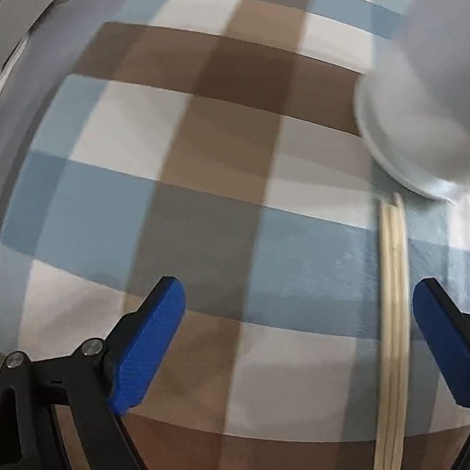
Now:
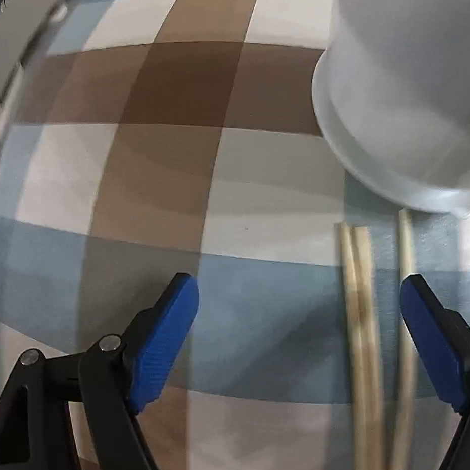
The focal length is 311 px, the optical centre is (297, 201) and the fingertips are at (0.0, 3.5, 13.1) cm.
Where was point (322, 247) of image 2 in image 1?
[360, 214]
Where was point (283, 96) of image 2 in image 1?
[329, 102]
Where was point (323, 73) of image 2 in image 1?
[370, 92]
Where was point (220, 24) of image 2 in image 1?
[277, 34]
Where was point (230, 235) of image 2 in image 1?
[287, 195]
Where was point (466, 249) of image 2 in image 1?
[453, 230]
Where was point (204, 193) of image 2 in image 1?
[266, 161]
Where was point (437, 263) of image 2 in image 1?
[431, 238]
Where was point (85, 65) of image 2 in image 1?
[151, 38]
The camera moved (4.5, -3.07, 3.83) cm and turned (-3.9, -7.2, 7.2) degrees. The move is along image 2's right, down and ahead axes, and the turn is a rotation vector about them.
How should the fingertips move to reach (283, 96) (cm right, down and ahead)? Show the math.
Same point in image 1: (329, 102)
Lens distortion: small
Without the rotation = (329, 102) rotated by (3.9, 7.2, -7.2) degrees = (356, 70)
Parallax in x = 356 - 283 = 73 px
Pixels from centre = 356 - 297 = 59 px
Depth = (focal length * move right - pixels from centre * move ahead) / parallax = (311 * 4.5 - 59 * 3.83) / 73 = (1399.5 - 225.97) / 73 = 1173.53 / 73 = 16.1 cm
Right of the camera: about -0.7 cm
Down from the camera: about -5.6 cm
From the fingertips = (right, down, depth) - fingertips = (-0.7, -5.6, 16.1) - (0.0, 3.5, 13.1) = (-0.7, -9.1, 3.0) cm
Between the fingers? no
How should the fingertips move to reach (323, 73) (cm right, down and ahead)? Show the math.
Same point in image 1: (370, 92)
Lens distortion: small
Without the rotation = (370, 92) rotated by (3.9, 7.2, -7.2) degrees = (399, 52)
Parallax in x = 399 - 323 = 76 px
Pixels from centre = 399 - 297 = 102 px
Depth = (focal length * move right - pixels from centre * move ahead) / parallax = (311 * 4.5 - 102 * 3.83) / 76 = (1399.5 - 390.66) / 76 = 1008.84 / 76 = 13.3 cm
Right of the camera: about 1.2 cm
Down from the camera: about -5.8 cm
From the fingertips = (right, down, depth) - fingertips = (1.2, -5.8, 13.3) - (0.0, 3.5, 13.1) = (1.2, -9.3, 0.2) cm
Between the fingers? no
